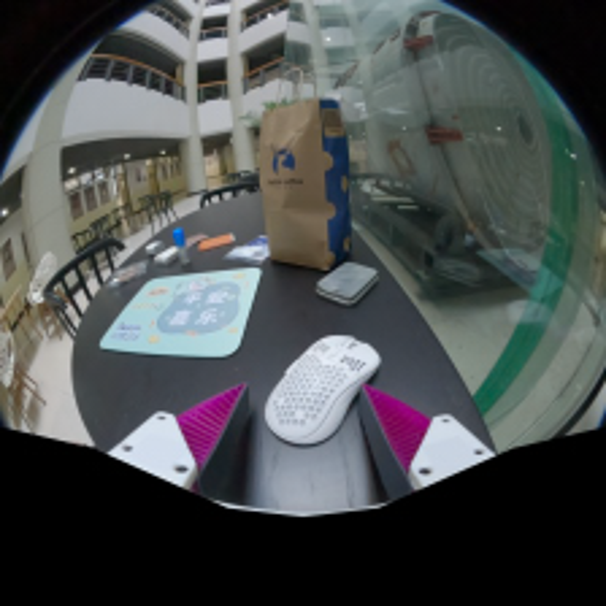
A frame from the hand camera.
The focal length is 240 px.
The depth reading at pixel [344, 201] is 36.0 centimetres.
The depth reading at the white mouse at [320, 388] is 18.2 centimetres.
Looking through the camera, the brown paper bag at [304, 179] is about 32.7 centimetres away.
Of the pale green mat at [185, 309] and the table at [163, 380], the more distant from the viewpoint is the pale green mat.
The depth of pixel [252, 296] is 36.0 centimetres.
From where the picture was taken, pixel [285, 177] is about 33.4 centimetres away.
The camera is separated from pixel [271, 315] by 31.9 centimetres.
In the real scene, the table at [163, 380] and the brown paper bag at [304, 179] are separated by 33.7 centimetres, point to point.
